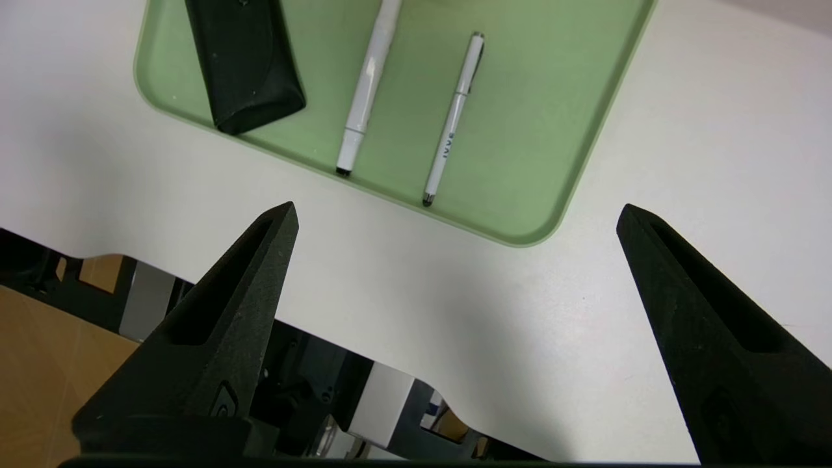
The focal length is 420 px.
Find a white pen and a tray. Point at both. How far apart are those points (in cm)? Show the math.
White pen: at (478, 39), depth ≈ 32.7 cm
Tray: at (559, 41), depth ≈ 32.4 cm
Difference in the image plane ≈ 6.2 cm
Depth difference = 32.7 - 32.4 = 0.3 cm
Total distance = √(difference in the image plane² + depth difference²) = √(6.2² + 0.3²) = 6.2 cm
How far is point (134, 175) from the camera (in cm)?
38.6
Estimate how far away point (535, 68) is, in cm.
32.9
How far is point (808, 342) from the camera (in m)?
0.335
